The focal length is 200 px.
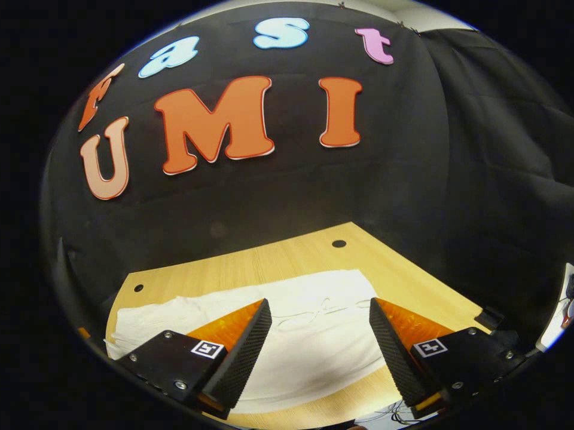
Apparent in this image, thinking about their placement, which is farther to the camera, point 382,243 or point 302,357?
point 382,243

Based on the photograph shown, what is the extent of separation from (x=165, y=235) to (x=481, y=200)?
127.6 cm

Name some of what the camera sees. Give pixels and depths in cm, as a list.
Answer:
- table (292, 257): 66.8 cm
- trousers (304, 334): 33.1 cm

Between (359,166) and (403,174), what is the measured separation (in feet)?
0.837

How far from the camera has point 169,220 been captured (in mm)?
570

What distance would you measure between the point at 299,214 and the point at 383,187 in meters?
0.383

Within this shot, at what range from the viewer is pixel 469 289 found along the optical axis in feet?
1.943

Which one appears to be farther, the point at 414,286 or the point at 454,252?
the point at 454,252

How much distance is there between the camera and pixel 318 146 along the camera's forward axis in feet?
1.872

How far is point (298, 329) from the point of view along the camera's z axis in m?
0.347

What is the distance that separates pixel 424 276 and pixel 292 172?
1.815ft

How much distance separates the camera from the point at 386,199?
0.766 m

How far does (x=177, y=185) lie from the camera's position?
20.43 inches

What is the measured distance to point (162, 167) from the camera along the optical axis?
0.475 m

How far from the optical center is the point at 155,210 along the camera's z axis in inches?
21.41

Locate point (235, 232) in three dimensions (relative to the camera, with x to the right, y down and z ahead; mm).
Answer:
(-183, 67, 660)

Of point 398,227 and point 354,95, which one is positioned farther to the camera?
point 398,227

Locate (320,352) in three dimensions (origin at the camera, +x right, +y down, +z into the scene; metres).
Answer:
(0.052, 0.304, 0.276)
